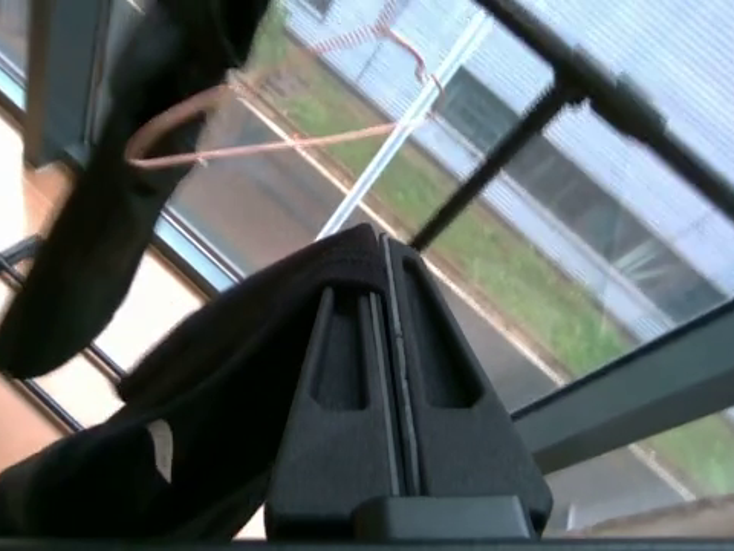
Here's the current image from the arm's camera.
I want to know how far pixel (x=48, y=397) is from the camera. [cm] 103.6 cm.
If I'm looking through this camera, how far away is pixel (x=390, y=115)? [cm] 104.6 cm.
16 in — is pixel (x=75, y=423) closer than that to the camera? No.
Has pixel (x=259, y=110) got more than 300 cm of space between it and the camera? No.
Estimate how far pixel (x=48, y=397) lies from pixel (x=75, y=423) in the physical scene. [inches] 3.2 in.
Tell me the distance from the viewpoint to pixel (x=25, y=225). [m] 1.208 m.
